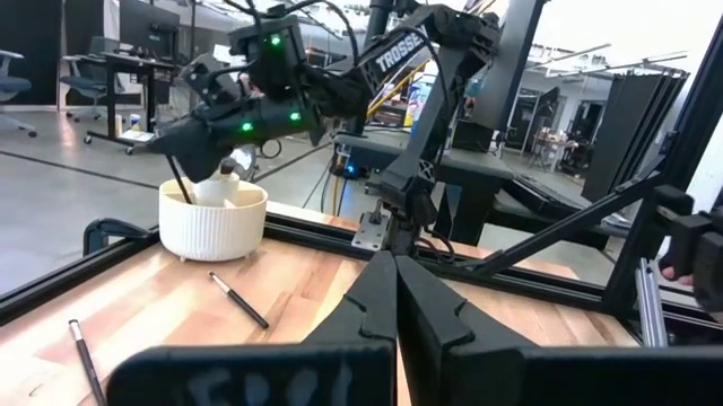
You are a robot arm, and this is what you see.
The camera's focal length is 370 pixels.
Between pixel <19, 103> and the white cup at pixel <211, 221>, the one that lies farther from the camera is pixel <19, 103>.
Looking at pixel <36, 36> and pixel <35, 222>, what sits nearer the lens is pixel <35, 222>.
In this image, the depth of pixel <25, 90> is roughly 4.0 m.
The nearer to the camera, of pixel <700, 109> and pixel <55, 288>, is pixel <55, 288>.
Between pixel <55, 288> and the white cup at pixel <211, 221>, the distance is 0.2 m.
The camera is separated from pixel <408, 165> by 0.6 m.
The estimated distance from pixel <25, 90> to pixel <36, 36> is 0.6 m.
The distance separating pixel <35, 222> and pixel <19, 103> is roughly 2.8 m.
